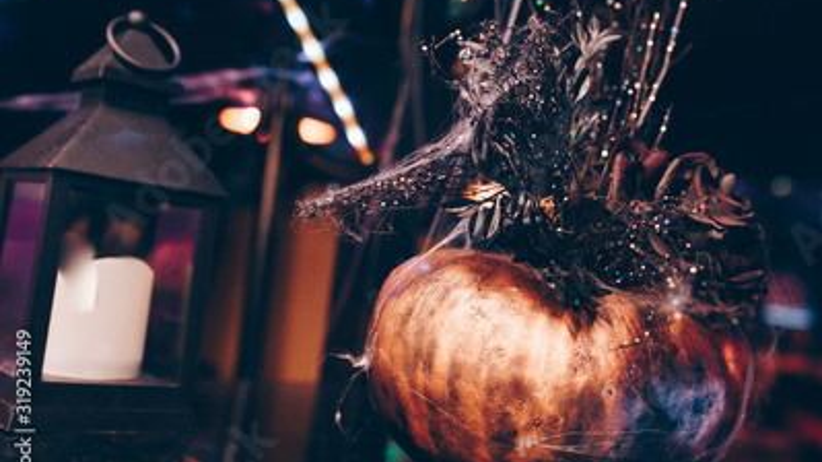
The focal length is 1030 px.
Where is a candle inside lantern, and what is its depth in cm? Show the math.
Location: (99, 318)
Opposite edges: (77, 378), (122, 256)
Span in the image = sqrt((122 - 77)^2 + (378 - 256)^2) = 130 px
True span ≈ 9.3 cm
Distance from the camera = focal length * true span / span in the image = 1030 * 9.3 / 130 = 73.7 cm
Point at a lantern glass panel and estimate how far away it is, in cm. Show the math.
Location: (122, 291)
Opposite edges: (106, 382), (134, 194)
Span in the image = sqrt((134 - 106)^2 + (382 - 194)^2) = 190 px
True span ≈ 13.8 cm
Distance from the camera = focal length * true span / span in the image = 1030 * 13.8 / 190 = 74.8 cm
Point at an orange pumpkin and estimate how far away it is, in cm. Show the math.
Location: (553, 382)
Opposite edges: (367, 341), (738, 423)
Span in the image = sqrt((738 - 367)^2 + (423 - 341)^2) = 380 px
True span ≈ 22.2 cm
Distance from the camera = focal length * true span / span in the image = 1030 * 22.2 / 380 = 60.2 cm
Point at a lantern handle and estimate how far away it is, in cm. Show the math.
Location: (143, 25)
Opposite edges: (108, 23), (178, 62)
Span in the image = sqrt((178 - 108)^2 + (62 - 23)^2) = 80 px
True span ≈ 6.0 cm
Distance from the camera = focal length * true span / span in the image = 1030 * 6.0 / 80 = 77.2 cm
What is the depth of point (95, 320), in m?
0.73
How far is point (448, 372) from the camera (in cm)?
59.6
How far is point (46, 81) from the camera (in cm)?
101.8
